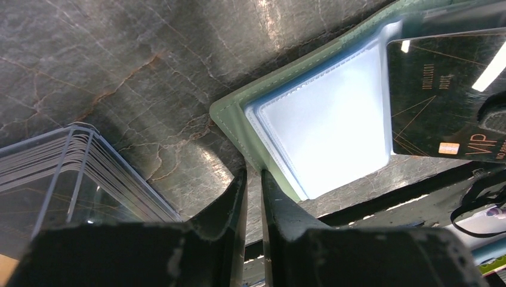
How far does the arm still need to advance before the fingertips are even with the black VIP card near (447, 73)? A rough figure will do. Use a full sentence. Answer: To be level with the black VIP card near (447, 73), the gripper must still advance 8mm.
